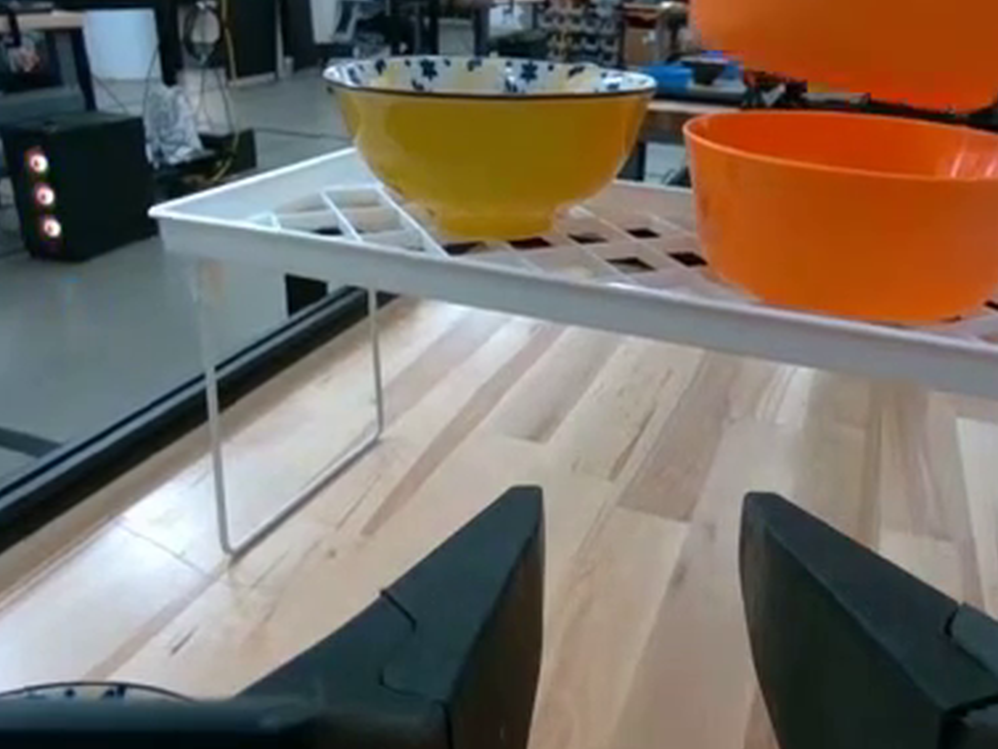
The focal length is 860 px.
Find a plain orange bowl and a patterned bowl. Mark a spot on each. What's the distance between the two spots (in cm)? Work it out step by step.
Plain orange bowl: pixel (866, 210), depth ≈ 23.5 cm
Patterned bowl: pixel (496, 136), depth ≈ 27.7 cm
Gap in the image plane ≈ 11.1 cm
Depth gap = 27.7 − 23.5 = 4.2 cm
Distance = √(gap in the image plane² + depth gap²) = √(11.1² + 4.2²) = 11.9 cm
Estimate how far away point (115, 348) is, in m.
2.54
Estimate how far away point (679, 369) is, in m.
0.57
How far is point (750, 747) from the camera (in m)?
0.30
